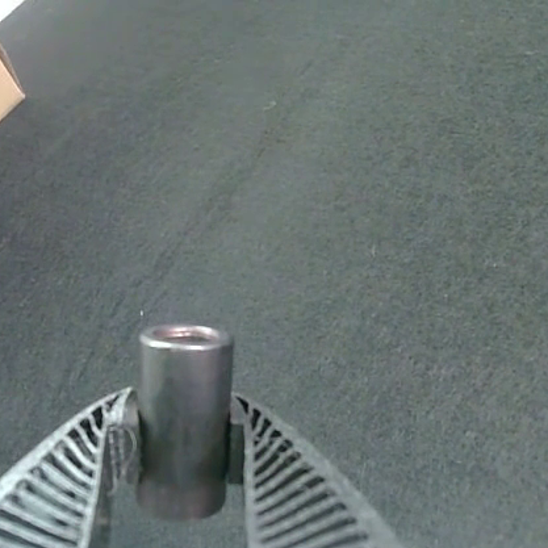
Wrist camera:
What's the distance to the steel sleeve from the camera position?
~11.5cm
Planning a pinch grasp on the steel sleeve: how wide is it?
~1.9cm
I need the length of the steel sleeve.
~4.0cm
